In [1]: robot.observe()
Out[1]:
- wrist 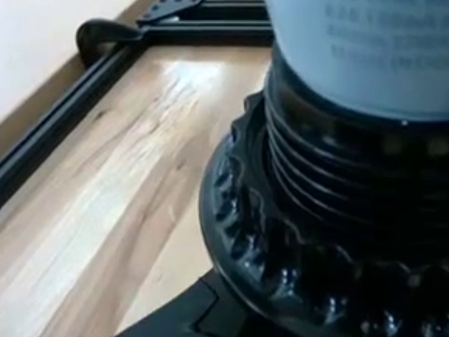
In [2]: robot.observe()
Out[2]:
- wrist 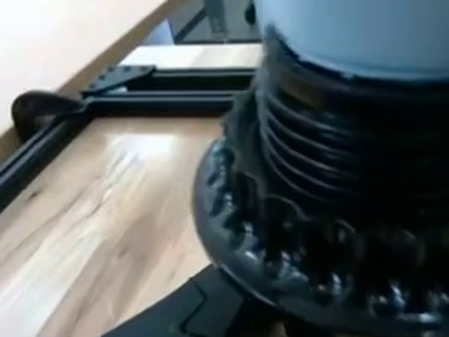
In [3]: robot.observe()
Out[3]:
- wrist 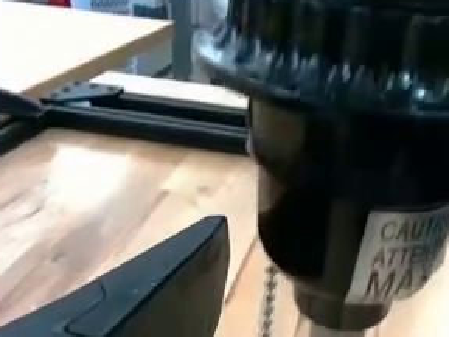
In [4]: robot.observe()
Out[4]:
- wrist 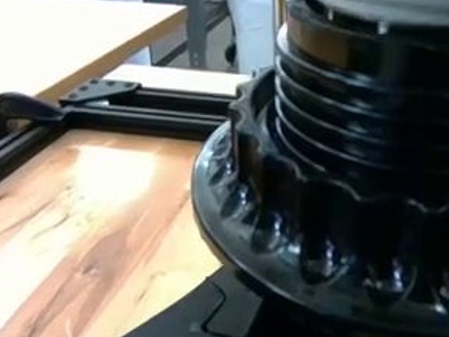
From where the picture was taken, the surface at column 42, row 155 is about 49.9 cm away.
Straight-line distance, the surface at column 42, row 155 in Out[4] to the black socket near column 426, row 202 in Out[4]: 48.2 cm.
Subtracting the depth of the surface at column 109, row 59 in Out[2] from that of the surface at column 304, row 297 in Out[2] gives -64.3 cm.
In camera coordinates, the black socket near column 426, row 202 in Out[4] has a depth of 5.4 cm.
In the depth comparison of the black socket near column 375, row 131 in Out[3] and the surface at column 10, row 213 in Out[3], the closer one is the black socket near column 375, row 131 in Out[3].
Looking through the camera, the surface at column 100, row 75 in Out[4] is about 71.5 cm away.
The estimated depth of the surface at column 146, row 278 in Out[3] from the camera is 7.9 cm.
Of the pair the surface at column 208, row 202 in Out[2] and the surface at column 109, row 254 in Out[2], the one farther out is the surface at column 109, row 254 in Out[2].
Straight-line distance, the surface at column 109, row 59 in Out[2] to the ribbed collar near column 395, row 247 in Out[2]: 68.7 cm.
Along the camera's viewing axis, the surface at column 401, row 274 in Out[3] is 7.3 cm out.
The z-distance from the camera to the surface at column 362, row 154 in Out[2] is 6.1 cm.
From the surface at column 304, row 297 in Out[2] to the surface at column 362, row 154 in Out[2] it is 2.1 cm.
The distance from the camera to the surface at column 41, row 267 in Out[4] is 36.7 cm.
